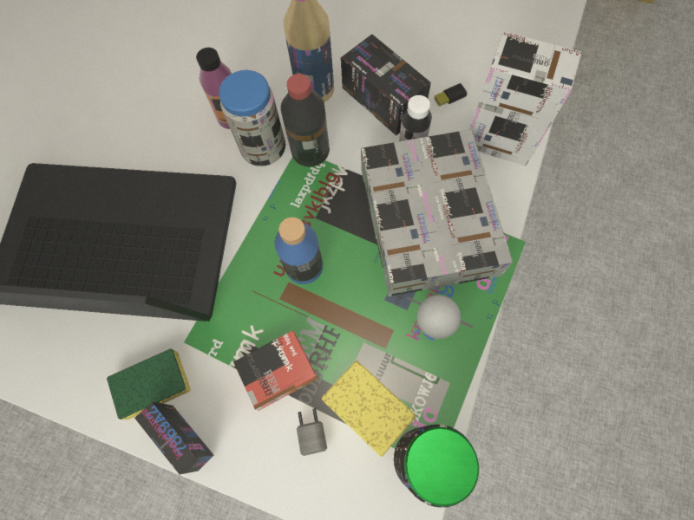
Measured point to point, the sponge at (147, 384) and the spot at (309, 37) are 20 inches apart.
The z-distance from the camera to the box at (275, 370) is 25 inches.
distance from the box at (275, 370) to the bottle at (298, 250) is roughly 6 inches
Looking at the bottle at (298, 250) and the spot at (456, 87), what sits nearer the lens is the bottle at (298, 250).
